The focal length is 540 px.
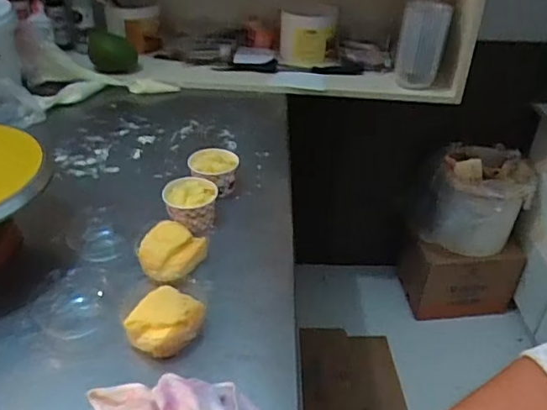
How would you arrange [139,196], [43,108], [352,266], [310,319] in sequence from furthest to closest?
[352,266], [310,319], [43,108], [139,196]

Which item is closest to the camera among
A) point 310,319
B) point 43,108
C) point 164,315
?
point 164,315

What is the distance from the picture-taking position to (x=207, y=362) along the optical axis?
0.606 metres

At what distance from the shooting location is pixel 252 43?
4.386ft

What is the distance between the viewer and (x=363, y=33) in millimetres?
1461

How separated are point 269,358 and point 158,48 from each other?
0.937 metres

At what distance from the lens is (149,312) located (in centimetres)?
61.7

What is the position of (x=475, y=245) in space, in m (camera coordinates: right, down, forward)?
(0.633, 0.128, 1.701)

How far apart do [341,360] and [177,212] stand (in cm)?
104.7

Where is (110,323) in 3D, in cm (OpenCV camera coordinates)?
(-19.4, 14.1, 64.2)

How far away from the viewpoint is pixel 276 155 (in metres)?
1.026

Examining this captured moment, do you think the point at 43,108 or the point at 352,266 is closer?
the point at 43,108

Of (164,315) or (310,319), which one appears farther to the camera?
(310,319)

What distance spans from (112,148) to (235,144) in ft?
0.749

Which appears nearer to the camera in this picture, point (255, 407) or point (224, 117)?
point (255, 407)

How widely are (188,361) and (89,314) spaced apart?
0.461ft

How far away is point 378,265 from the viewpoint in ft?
6.758

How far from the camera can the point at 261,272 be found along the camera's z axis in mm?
760

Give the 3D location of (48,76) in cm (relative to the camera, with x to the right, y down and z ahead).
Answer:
(-48.5, -27.6, 115.8)

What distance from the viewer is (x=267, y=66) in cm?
131.7

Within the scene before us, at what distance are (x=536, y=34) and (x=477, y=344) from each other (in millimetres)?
976

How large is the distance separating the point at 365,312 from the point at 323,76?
0.878 meters

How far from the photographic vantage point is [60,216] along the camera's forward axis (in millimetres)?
801
